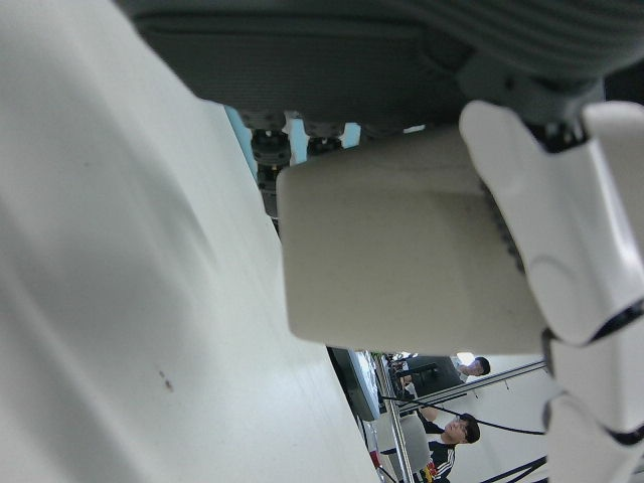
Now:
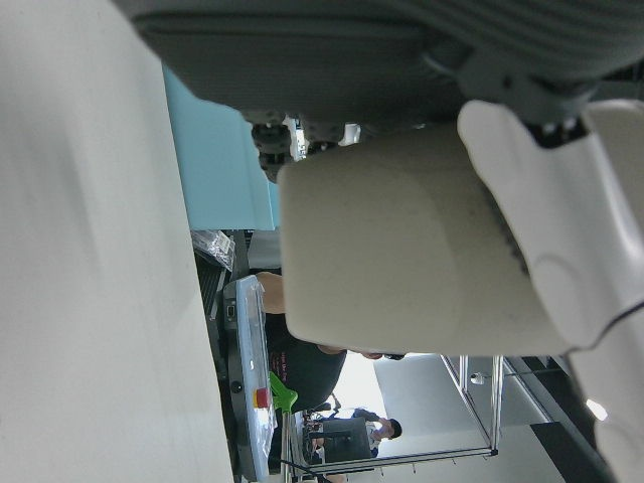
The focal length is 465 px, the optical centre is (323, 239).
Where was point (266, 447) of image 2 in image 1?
[374, 389]
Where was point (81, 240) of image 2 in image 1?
[182, 210]
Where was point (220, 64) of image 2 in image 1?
on the gripper
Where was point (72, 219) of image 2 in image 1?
[170, 191]
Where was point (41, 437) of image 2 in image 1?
[208, 397]
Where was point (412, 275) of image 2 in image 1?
moved
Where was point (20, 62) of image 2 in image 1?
[84, 39]
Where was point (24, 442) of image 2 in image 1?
[197, 403]
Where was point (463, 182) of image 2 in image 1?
moved
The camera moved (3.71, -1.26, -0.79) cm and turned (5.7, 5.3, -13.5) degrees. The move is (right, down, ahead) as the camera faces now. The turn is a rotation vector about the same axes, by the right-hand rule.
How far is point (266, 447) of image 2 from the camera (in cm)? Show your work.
Same point in image 1: (374, 389)
Lens distortion: small
Corrected for the turn = (374, 389) rotated by (-5.7, -5.3, 13.5) degrees = (289, 444)
Disparity in x = 289 - 266 = 23 px
Pixels from centre = 289 - 323 = -34 px
Depth = (focal length × move right - pixels from centre × move ahead) / disparity = (465 × 3.71 - (-34) × (-0.79)) / 23 = (1725.15 - 26.86) / 23 = 1698.29 / 23 = 73.8 cm
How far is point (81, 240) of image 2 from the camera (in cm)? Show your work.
Same point in image 1: (182, 210)
Lens distortion: small
Corrected for the turn = (182, 210) rotated by (-5.7, -5.3, 13.5) degrees = (140, 218)
Disparity in x = 140 - 81 = 59 px
Pixels from centre = 140 - 323 = -183 px
Depth = (focal length × move right - pixels from centre × move ahead) / disparity = (465 × 3.71 - (-183) × (-0.79)) / 59 = (1725.15 - 144.57) / 59 = 1580.58 / 59 = 26.8 cm
